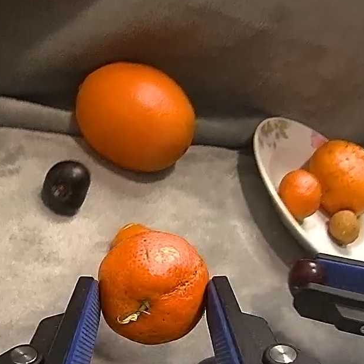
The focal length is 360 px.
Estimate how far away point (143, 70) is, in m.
0.207
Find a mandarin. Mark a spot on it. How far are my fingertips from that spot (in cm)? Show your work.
Where the fingertips would meet: pixel (152, 287), depth ≈ 13.1 cm
Mandarin: pixel (152, 287), depth ≈ 11.0 cm
Ahead = object depth - fingertip depth = 11.0 - 13.1 = -2.1 cm
Right of the fingertips ≈ 0.0 cm
Down from the fingertips ≈ -0.6 cm
Distance = √(ahead² + right² + down²) = √((-2.1)² + 0.0² + (-0.6)²) = 2.2 cm
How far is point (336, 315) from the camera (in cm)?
14.4
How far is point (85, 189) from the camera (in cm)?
18.7
